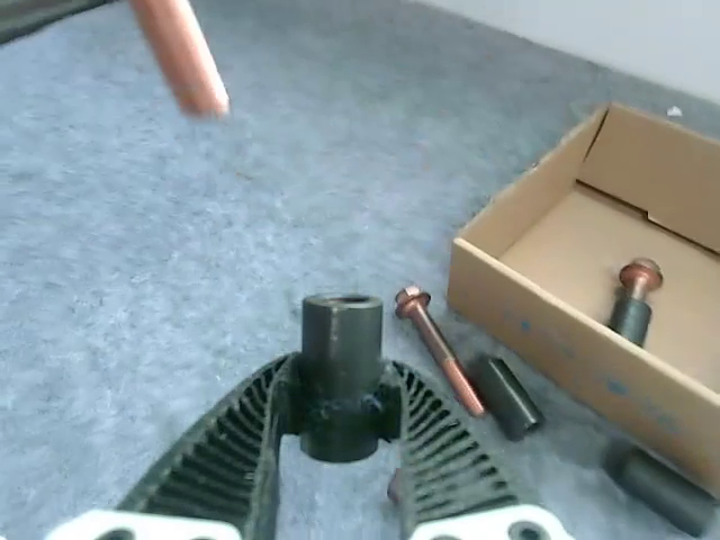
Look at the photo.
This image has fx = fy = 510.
Of the pair the spot at pixel (593, 141) and the blurred copper shank at pixel (180, 62), the one farther out is the spot at pixel (593, 141).
The camera is separated from the spot at pixel (180, 86) by 93 mm.
Along the camera's viewing axis, the spot at pixel (701, 233) is 292 mm out.
From the viewpoint of this photo, the spot at pixel (611, 277) is 284 mm away.
The blurred copper shank at pixel (180, 62) and the spot at pixel (593, 141) sit about 288 mm from each other.
The distance between the lens and the spot at pixel (316, 164) is 364 mm.
The spot at pixel (387, 356) has a depth from the camera of 260 mm.
From where the picture was taken, the spot at pixel (152, 285) is about 299 mm away.
